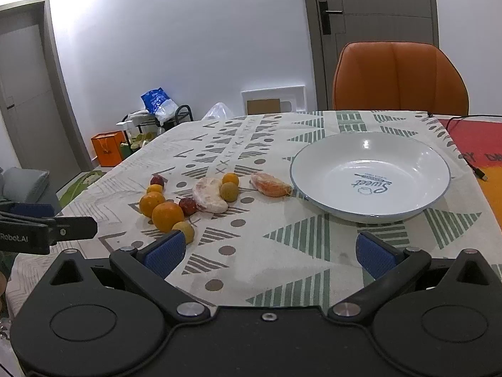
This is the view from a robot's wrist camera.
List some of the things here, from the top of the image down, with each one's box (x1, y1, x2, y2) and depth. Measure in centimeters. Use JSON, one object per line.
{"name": "orange leather chair", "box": [333, 42, 469, 116], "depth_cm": 77.2}
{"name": "blue plastic bag", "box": [141, 87, 170, 114], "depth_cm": 187.6}
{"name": "white plastic bag", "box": [155, 98, 178, 125], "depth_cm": 191.3}
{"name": "white plastic bag", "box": [202, 102, 235, 120], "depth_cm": 180.2}
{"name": "white plate", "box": [290, 132, 451, 223], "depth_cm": 34.6}
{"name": "peeled pomelo piece", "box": [250, 172, 292, 197], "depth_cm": 34.7}
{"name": "orange fruit", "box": [222, 173, 239, 186], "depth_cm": 37.8}
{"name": "dark red fruit", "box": [150, 175, 165, 187], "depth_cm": 40.7}
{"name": "peeled pomelo piece", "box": [192, 178, 228, 213], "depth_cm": 35.8}
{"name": "small yellow-brown fruit", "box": [220, 182, 239, 202], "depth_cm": 35.2}
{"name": "orange fruit", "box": [139, 192, 165, 218], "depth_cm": 33.3}
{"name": "dark red fruit", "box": [178, 197, 197, 216], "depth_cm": 33.6}
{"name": "orange fruit", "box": [151, 202, 184, 233], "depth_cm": 30.0}
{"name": "small yellow-brown fruit", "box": [172, 221, 195, 245], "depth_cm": 28.6}

